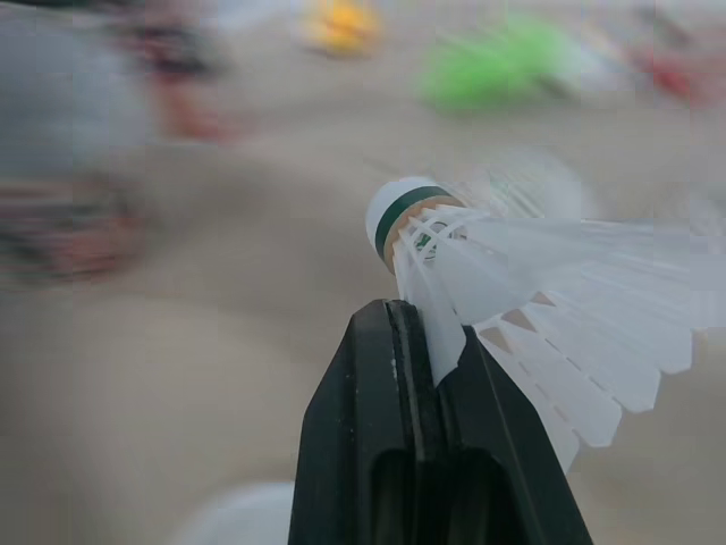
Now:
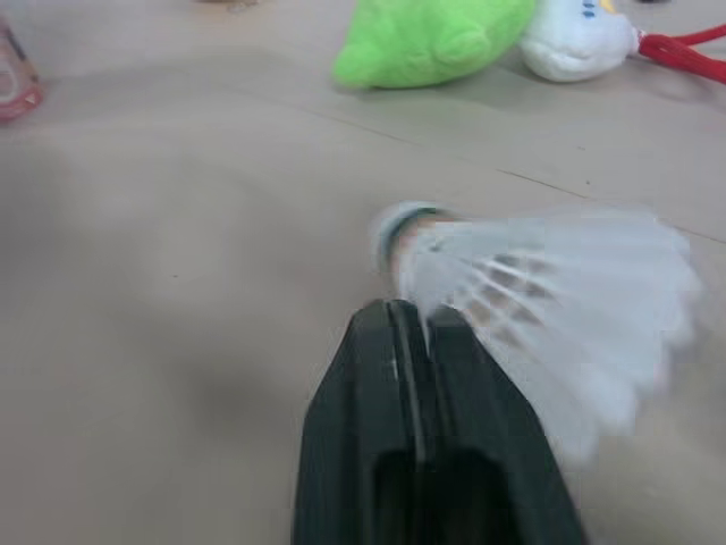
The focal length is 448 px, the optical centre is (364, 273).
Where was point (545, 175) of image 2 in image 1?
[551, 146]
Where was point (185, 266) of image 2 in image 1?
[335, 200]
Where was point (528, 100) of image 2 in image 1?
[548, 102]
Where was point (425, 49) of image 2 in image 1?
[476, 73]
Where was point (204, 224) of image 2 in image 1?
[342, 180]
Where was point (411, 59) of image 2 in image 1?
[466, 80]
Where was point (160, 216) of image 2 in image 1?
[316, 177]
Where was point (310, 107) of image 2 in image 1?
[400, 114]
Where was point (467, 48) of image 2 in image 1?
[503, 70]
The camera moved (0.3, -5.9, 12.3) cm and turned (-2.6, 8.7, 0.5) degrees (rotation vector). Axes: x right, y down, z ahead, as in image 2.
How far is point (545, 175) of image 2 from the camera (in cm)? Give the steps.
In image 1: (551, 146)
Lens distortion: small
Without the rotation = (551, 146) rotated by (2.6, -8.7, -0.5) degrees = (476, 129)
Shift in x = 476 − 545 = -69 px
Pixels from centre = 476 − 364 = 112 px
Depth = (focal length × move right − pixels from centre × move ahead) / shift = (448 × 0.3 − 112 × 12.3) / (-69) = (134.4 − 1377.6) / (-69) = -1243.2 / (-69) = 18.0 cm
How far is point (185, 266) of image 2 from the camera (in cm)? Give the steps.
In image 1: (335, 200)
Lens distortion: small
Without the rotation = (335, 200) rotated by (2.6, -8.7, -0.5) degrees = (264, 178)
Shift in y = 178 − 266 = -88 px
Pixels from centre = 178 − 273 = -95 px
Depth = (focal length × move down − pixels from centre × move ahead) / shift = (448 × (-5.9) − (-95) × 12.3) / (-88) = (-2643.2 − (-1168.5)) / (-88) = -1474.7 / (-88) = 16.8 cm
